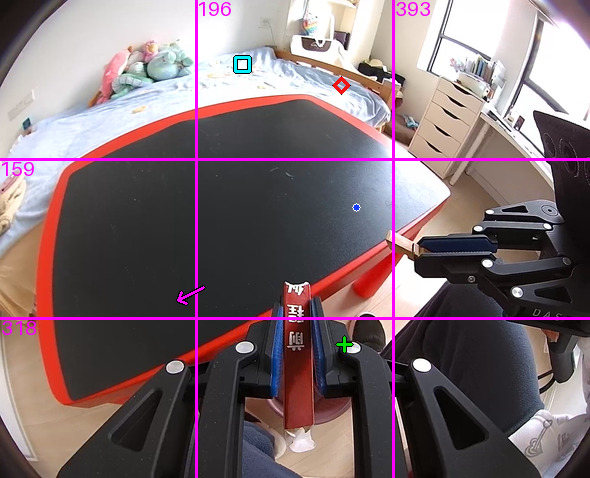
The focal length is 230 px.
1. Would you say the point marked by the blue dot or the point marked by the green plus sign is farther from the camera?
point marked by the blue dot
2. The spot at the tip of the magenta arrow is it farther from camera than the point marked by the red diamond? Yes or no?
no
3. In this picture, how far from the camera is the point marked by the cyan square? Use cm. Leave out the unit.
106.1
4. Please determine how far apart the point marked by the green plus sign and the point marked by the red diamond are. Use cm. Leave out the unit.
115.9
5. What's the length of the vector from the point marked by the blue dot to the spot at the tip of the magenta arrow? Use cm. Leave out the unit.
24.6
